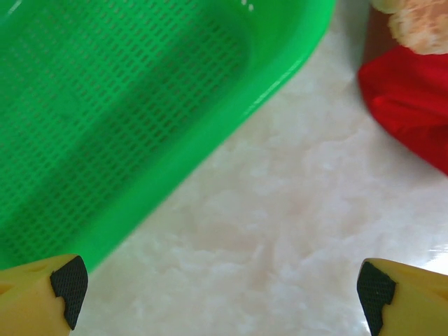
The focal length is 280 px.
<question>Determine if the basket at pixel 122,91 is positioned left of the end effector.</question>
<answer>yes</answer>
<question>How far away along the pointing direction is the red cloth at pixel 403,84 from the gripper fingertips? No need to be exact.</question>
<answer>12 cm</answer>
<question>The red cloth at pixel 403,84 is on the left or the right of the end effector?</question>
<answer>right</answer>
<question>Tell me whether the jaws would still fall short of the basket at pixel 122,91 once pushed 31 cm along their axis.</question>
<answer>no</answer>
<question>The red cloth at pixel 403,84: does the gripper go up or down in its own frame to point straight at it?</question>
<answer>up</answer>
